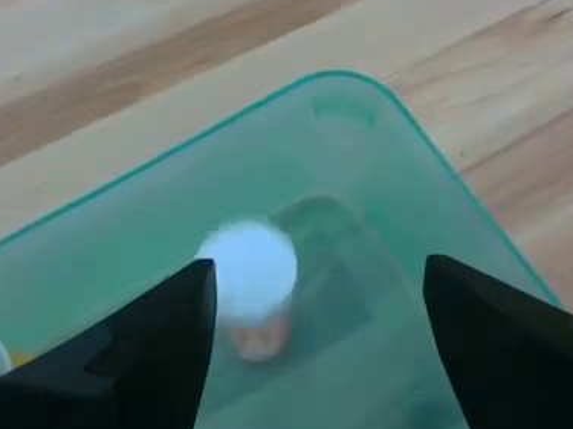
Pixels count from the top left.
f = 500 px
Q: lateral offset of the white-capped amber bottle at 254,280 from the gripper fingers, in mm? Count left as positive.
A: +15
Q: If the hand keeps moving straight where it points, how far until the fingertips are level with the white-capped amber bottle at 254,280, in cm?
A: 1.6
